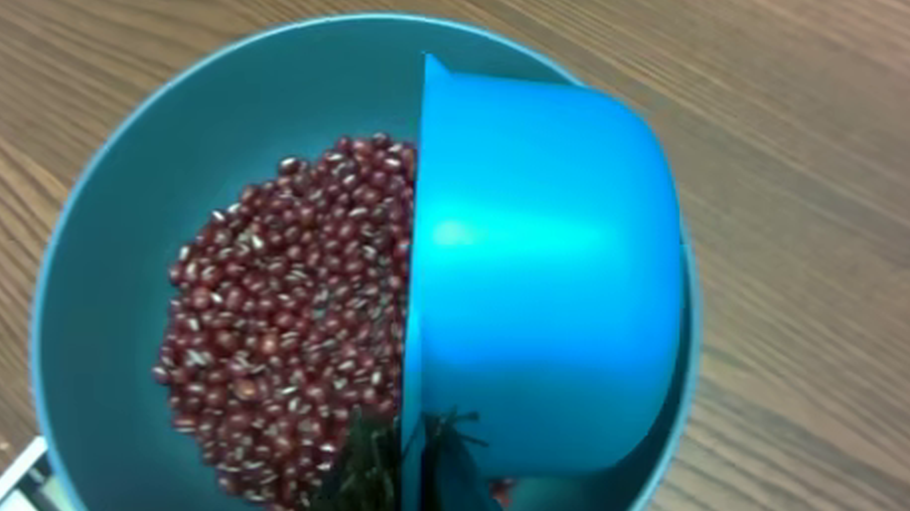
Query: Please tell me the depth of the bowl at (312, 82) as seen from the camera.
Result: 21.3 centimetres
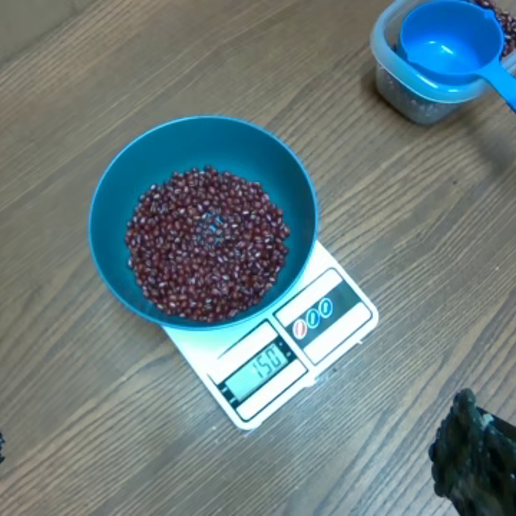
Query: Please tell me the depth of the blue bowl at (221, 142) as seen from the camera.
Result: 38.5 centimetres
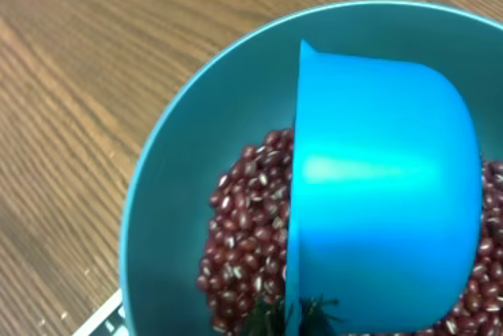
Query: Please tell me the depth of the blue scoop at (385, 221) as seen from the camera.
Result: 9.5 centimetres
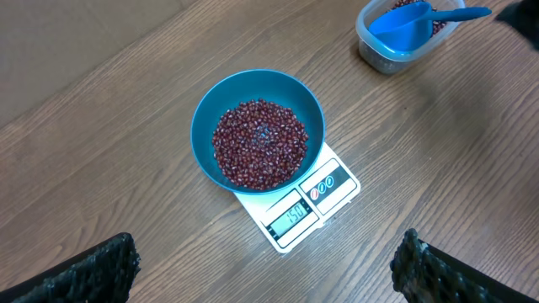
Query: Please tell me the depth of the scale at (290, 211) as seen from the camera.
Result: 38.8 centimetres
